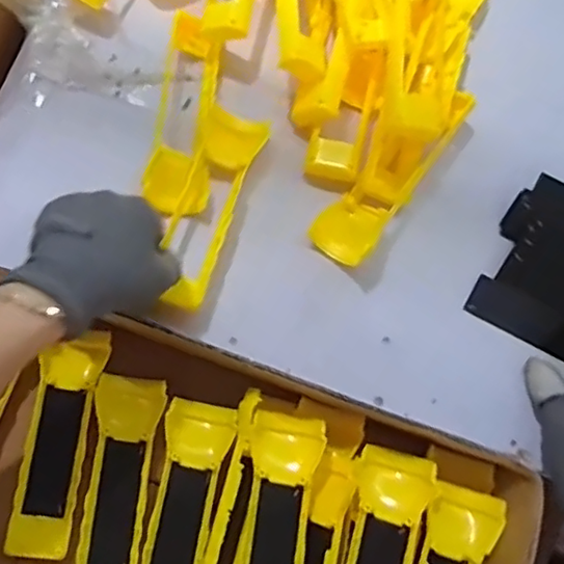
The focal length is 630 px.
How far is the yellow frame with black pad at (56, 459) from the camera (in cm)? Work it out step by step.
Edge pixels: (78, 338), (30, 560)
True span ≈ 16.8 cm
Span in pixels = √((78 − 30)² + (560 − 338)²) = 227 px
Depth = focal length × true span / span in pixels = 630 × 16.8 / 227 = 46.6 cm
